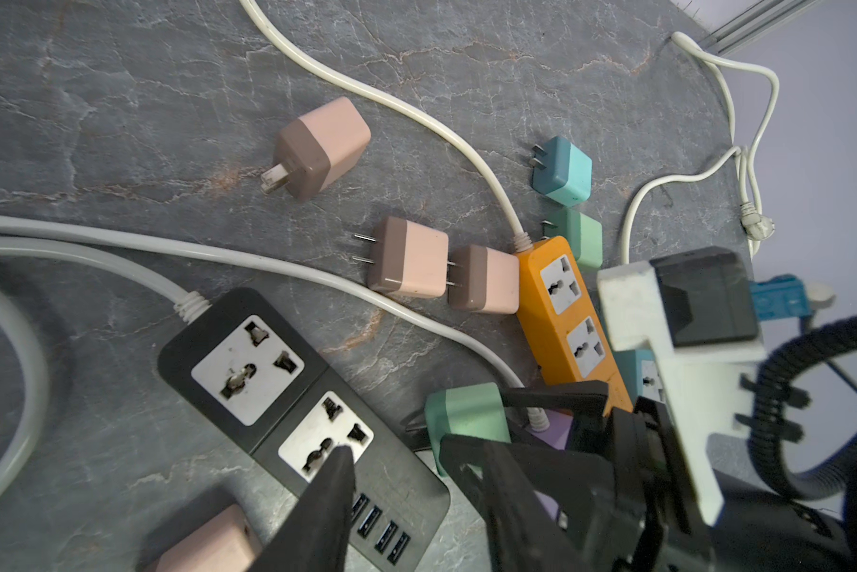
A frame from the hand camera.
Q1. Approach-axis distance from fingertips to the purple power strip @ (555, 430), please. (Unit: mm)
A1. 99

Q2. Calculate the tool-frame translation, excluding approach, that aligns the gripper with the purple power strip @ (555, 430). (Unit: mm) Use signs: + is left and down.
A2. [-105, 106]

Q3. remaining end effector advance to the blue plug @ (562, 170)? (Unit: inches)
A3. 8.4

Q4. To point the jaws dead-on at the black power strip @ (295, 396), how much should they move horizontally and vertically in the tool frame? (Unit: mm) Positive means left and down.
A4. [54, 26]

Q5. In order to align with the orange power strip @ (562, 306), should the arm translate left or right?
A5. right

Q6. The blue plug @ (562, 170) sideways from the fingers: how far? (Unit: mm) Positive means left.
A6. -128

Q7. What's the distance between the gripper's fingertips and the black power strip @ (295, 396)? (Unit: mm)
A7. 79

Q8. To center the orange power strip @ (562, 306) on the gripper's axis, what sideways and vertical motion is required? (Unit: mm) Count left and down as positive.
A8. [-114, 35]

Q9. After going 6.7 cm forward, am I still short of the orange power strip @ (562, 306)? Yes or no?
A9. Yes.

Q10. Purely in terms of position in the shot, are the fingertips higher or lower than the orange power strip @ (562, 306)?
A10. Lower.

